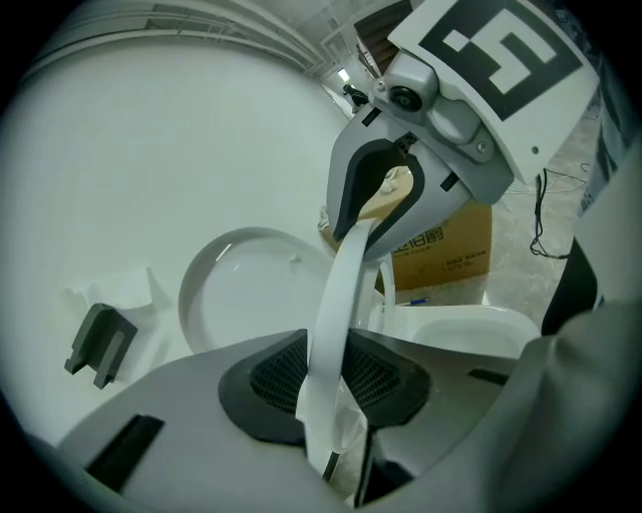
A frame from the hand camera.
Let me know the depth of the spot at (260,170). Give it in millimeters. The depth at the spot at (260,170) is 614 mm.
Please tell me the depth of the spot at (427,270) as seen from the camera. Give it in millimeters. The distance from the camera to the spot at (427,270) comes out to 762 mm.
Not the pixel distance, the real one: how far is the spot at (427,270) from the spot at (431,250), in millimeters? In the real scene, the spot at (427,270) and the spot at (431,250) are separated by 156 mm, point to point.
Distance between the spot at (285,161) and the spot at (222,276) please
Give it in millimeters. Taking depth into account, the spot at (285,161) and the spot at (222,276) are 749 mm apart.
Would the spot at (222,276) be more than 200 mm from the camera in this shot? Yes.
